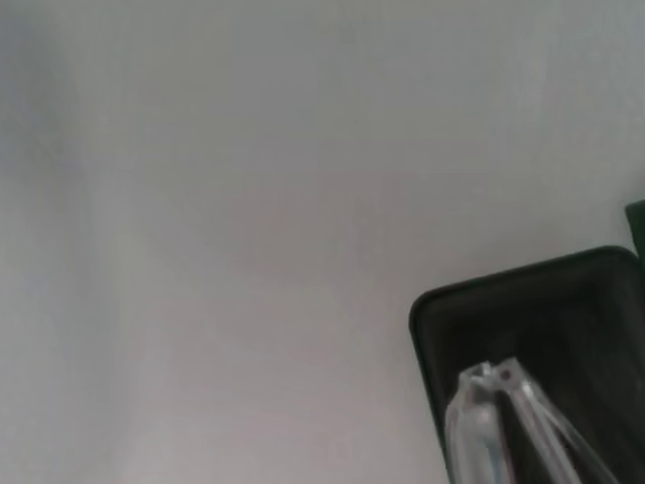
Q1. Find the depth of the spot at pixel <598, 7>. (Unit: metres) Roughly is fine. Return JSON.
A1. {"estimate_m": 0.26}

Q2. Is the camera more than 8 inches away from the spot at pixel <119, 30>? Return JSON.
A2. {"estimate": true}

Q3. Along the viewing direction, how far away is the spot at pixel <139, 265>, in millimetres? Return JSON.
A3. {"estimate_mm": 261}

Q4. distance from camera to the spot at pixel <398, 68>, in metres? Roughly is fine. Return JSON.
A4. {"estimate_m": 0.27}

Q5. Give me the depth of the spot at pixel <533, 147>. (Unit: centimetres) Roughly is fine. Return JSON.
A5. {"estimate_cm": 26}

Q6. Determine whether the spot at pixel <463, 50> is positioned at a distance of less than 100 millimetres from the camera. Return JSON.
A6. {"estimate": false}

